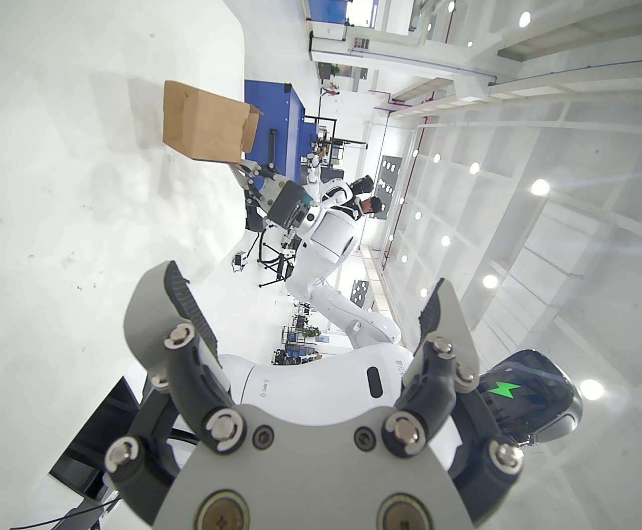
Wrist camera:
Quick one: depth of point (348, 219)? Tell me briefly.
492 millimeters or so.
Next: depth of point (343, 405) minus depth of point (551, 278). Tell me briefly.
Something like -2957 millimeters.
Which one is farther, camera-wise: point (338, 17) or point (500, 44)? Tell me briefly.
The farther one is point (338, 17).
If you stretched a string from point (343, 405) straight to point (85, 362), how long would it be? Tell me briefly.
Approximately 401 millimeters.
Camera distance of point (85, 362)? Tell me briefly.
The depth is 275 millimeters.
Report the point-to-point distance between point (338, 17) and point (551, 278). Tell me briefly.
About 6149 millimeters, straight-line.
